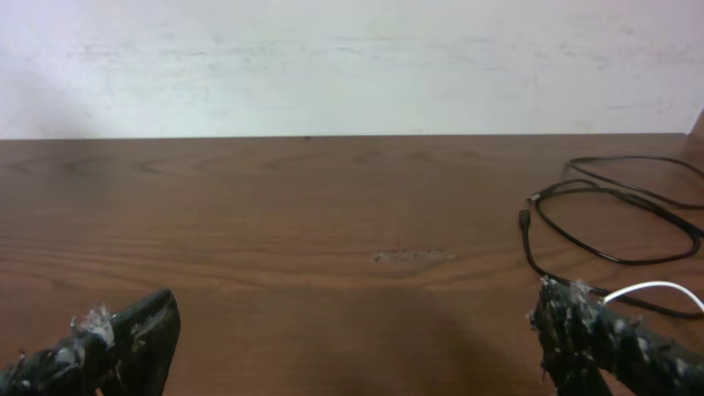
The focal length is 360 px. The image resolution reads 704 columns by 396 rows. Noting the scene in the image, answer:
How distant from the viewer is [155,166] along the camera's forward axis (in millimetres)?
539

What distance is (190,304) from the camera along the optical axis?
0.314m

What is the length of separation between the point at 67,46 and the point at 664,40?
0.913m

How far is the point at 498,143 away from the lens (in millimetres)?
583

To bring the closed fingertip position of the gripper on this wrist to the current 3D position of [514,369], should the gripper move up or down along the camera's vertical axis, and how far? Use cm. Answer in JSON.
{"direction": "down", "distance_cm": 9.1}

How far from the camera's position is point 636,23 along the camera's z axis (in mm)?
518

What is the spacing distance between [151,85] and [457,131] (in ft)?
1.695

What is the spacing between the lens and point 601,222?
1.316 feet

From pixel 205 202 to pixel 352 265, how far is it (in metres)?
0.219

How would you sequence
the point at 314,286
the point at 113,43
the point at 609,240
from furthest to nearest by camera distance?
the point at 113,43, the point at 609,240, the point at 314,286

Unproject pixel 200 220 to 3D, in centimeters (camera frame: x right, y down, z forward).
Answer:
(-17.4, 2.9, 41.8)

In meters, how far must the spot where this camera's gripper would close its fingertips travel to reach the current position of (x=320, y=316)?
0.217

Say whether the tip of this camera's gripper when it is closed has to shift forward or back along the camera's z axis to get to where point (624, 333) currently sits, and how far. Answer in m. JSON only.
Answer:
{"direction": "back", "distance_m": 0.027}

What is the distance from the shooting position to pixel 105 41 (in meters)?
0.548

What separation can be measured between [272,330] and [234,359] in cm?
3.5

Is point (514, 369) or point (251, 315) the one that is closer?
point (514, 369)

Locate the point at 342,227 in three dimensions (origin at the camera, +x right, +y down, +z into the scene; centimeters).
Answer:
(-0.7, 3.5, 40.2)

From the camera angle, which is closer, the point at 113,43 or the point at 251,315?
the point at 251,315

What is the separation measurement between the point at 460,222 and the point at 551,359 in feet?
1.074

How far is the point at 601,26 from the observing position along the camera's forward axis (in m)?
0.521

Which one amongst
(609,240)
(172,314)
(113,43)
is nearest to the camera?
(172,314)

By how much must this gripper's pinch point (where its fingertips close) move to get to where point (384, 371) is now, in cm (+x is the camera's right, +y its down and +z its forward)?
(2.6, 9.2, 16.3)

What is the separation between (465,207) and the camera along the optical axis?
43.2 centimetres

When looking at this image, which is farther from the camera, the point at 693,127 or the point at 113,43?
the point at 693,127

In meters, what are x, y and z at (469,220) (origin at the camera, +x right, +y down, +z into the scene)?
(0.138, 0.028, 0.408)

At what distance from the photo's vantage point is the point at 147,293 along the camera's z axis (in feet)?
1.066
